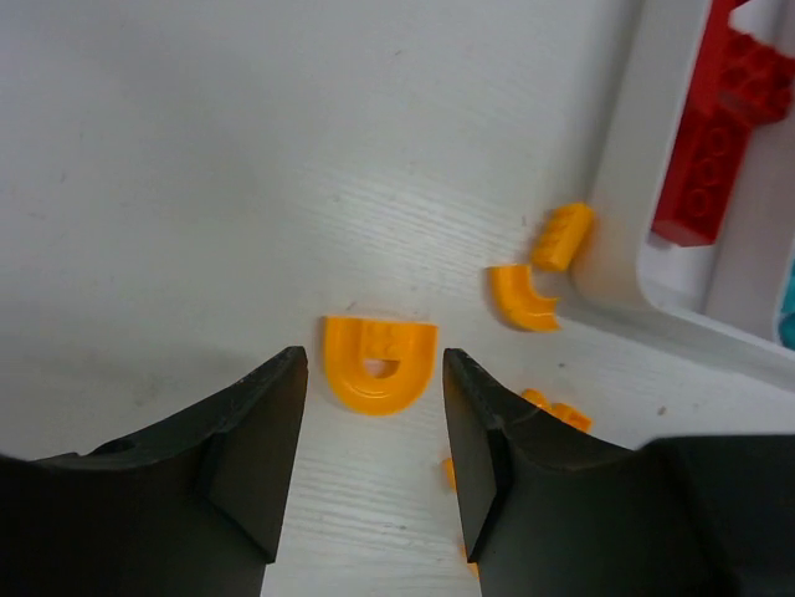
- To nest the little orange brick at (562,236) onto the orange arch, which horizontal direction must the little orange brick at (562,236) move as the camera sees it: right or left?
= left
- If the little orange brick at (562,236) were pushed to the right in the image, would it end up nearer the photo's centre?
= no
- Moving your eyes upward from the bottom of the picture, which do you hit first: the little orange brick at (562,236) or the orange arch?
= the orange arch
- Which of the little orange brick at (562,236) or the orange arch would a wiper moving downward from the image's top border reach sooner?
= the little orange brick
